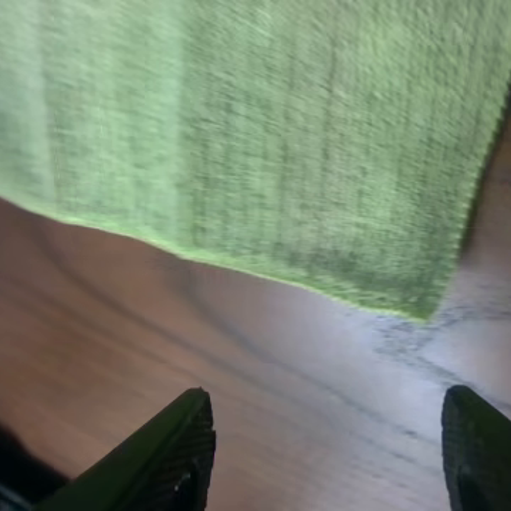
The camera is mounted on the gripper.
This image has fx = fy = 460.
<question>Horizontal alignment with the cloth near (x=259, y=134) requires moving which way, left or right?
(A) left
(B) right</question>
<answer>A</answer>
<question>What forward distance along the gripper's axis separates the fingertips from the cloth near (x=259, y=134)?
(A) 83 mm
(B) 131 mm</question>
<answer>A</answer>
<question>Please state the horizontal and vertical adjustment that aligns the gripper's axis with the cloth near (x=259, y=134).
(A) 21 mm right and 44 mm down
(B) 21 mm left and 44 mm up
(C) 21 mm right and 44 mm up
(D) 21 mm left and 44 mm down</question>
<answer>B</answer>
